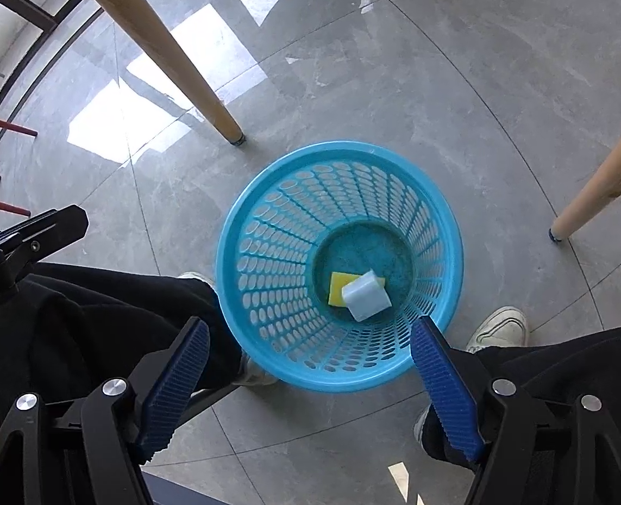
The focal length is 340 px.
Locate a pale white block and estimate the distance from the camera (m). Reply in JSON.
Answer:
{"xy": [369, 297], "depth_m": 0.508}

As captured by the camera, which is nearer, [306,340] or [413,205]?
[413,205]

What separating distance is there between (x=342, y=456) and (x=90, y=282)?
53.2cm

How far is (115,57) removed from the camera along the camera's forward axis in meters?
0.894

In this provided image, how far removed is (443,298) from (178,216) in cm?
60.1

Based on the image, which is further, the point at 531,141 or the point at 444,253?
the point at 531,141

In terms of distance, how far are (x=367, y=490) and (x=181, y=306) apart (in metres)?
0.503

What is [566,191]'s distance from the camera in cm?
48.5

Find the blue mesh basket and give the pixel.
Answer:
(339, 263)

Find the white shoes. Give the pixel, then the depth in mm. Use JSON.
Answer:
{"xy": [502, 329], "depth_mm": 461}

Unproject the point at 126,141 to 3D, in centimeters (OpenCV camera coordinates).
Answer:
(-51.7, -30.6, 80.3)

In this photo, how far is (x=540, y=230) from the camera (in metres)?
0.498

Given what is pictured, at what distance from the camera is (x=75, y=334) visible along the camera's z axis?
25.6 cm

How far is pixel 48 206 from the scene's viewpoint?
912mm

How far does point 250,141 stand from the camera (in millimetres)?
680

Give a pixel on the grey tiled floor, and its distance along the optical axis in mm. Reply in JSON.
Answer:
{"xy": [420, 73], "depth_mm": 586}

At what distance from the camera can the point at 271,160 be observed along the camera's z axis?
2.166 ft

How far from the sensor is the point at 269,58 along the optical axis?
2.274 feet

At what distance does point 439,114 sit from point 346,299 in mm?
390

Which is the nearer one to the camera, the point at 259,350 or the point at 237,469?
the point at 259,350

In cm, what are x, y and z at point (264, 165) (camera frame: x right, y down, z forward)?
(-9.3, -17.7, 66.4)
